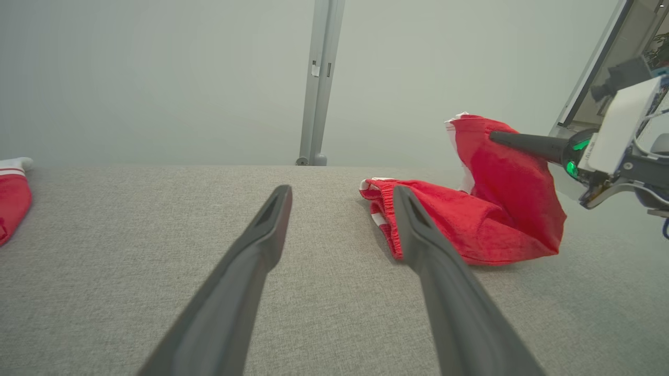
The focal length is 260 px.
Could you estimate how far the upright metal post seen at column 319, row 79 is from the camera? In cm, please. Format: JSON
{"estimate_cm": 67.5}
What's nearer the camera in this picture, the surface at column 119, row 137 or the surface at column 523, row 195? Format: JSON
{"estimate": "surface at column 523, row 195"}
Which is closer: the surface at column 330, row 274, the surface at column 186, row 69? Format: JSON
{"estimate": "surface at column 330, row 274"}
From the upright metal post seen at column 319, row 79, how far is the surface at column 186, row 69? In cm, please. Format: JSON
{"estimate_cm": 31.3}
